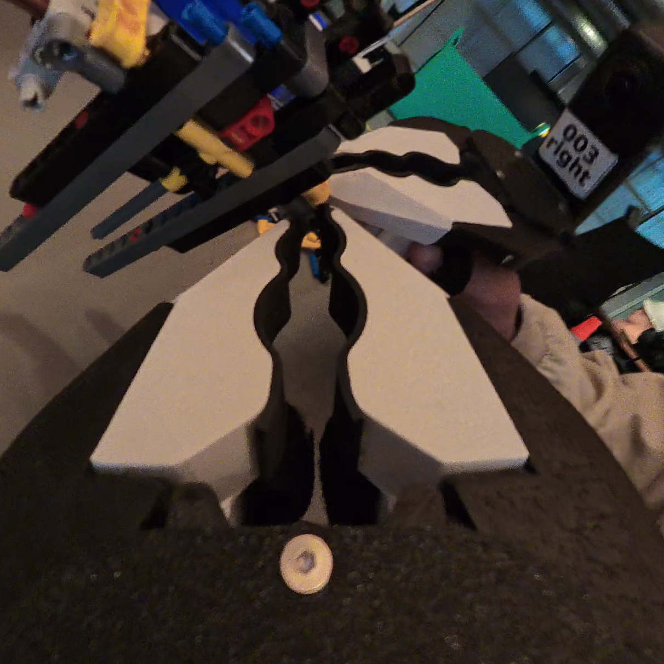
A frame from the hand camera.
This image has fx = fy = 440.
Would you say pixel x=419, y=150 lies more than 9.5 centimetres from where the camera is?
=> yes
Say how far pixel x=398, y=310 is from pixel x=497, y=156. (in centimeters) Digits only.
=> 17.3
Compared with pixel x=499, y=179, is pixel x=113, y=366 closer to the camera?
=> yes
